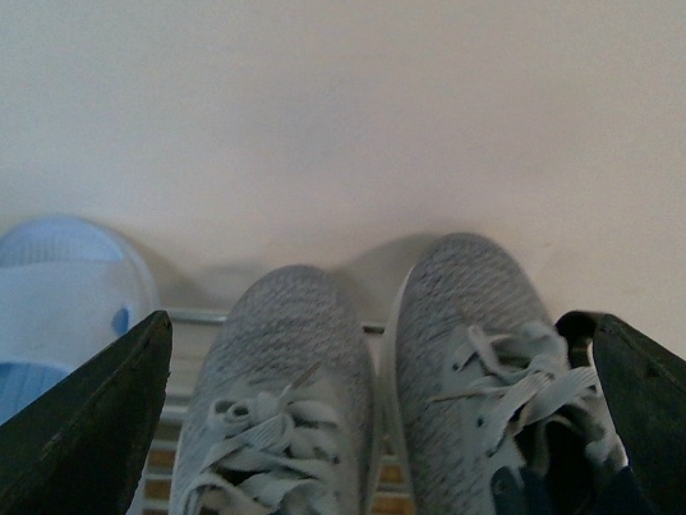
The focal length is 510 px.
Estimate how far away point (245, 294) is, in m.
0.266
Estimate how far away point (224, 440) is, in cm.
17.0
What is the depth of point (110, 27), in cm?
21.3
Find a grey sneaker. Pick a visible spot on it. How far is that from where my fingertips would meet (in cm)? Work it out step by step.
Where the fingertips would meet: pixel (381, 328), depth ≈ 10.0 cm
Grey sneaker: pixel (277, 438), depth ≈ 16.9 cm
Forward = object depth - fingertip depth = 16.9 - 10.0 = 6.9 cm
Right of the fingertips ≈ -2.9 cm
Down from the fingertips ≈ 5.2 cm
Distance = sqrt(forward^2 + right^2 + down^2) = sqrt(6.9^2 + (-2.9)^2 + 5.2^2) = 9.1 cm
